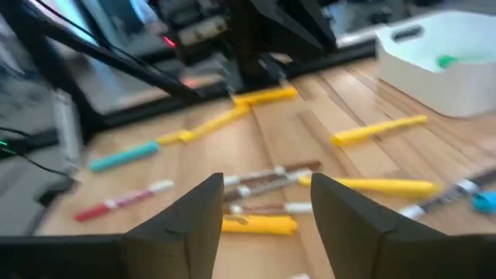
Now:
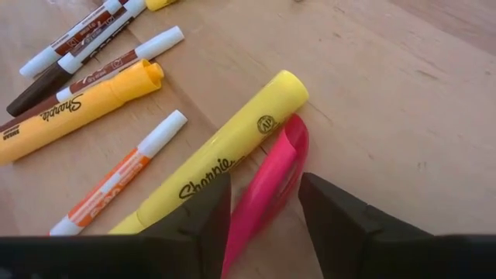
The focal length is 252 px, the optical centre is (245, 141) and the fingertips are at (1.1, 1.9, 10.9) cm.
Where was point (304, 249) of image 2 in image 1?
out of view
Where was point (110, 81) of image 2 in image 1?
[268, 218]
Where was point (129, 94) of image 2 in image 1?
[273, 229]
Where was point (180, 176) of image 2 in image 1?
out of view
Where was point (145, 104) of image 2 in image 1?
[279, 239]
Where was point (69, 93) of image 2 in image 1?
[241, 211]
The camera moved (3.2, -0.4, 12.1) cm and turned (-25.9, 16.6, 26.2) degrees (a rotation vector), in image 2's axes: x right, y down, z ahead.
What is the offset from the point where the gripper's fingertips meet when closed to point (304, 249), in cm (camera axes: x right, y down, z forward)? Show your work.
Same point in image 1: out of view, so can't triangulate
Depth by eye ≈ 10.4 cm
Right of the camera = (x − centre x) × depth / focal length = (304 − 245) × 10.4 / 252 = 2.4 cm
Down from the camera = (y − centre y) × depth / focal length = (249 − 141) × 10.4 / 252 = 4.5 cm
From the fingertips = (right, down, depth) − fingertips = (2.4, 4.5, 10.4) − (1.1, 1.9, 10.9) = (1.3, 2.6, -0.5) cm
If I closed now, would that point be between the fingertips? no
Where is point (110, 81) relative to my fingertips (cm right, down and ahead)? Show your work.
Same point in image 1: (268, 218)
Lens distortion: small
Corrected for the turn = (268, 218) rotated by (25.9, -16.6, -26.2) degrees = (201, 104)
Disparity in x = 201 − 110 = 91 px
Pixels from centre = 201 − 245 = -44 px
Depth = (focal length × move right − pixels from centre × move ahead) / disparity = (252 × 3.2 − (-44) × 12.1) / 91 = (806.4 − (-532.4)) / 91 = 1338.8 / 91 = 14.7 cm
Right of the camera = (x − centre x) × depth / focal length = (110 − 245) × 14.7 / 252 = -7.9 cm
Down from the camera = (y − centre y) × depth / focal length = (81 − 141) × 14.7 / 252 = -3.5 cm
From the fingertips = (right, down, depth) − fingertips = (-7.9, -3.5, 14.7) − (1.1, 1.9, 10.9) = (-9.0, -5.4, 3.8) cm
If I closed now, would that point be between the fingertips? no
